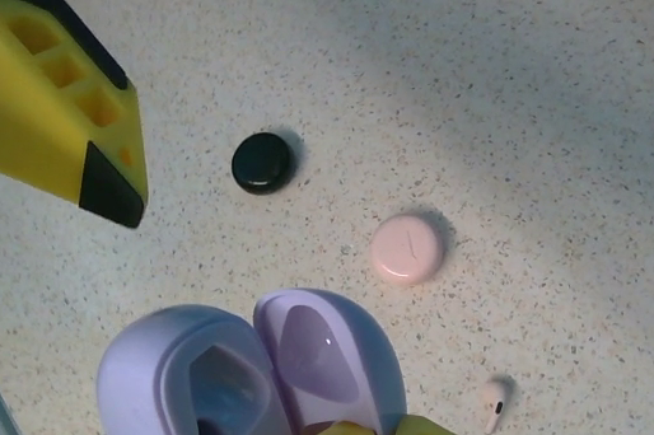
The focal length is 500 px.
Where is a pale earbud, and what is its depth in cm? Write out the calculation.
Location: (496, 388)
Edge pixels: (496, 379), (496, 426)
Apparent size = 426 − 379 = 47 px
Physical size ≈ 2.8 cm
Distance from the camera = focal length × physical size / apparent size = 500 × 2.8 / 47 = 29.8 cm
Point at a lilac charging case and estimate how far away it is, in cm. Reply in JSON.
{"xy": [205, 393], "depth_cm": 7.8}
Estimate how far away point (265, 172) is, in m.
0.370
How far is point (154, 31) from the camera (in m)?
0.455
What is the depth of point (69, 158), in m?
0.138
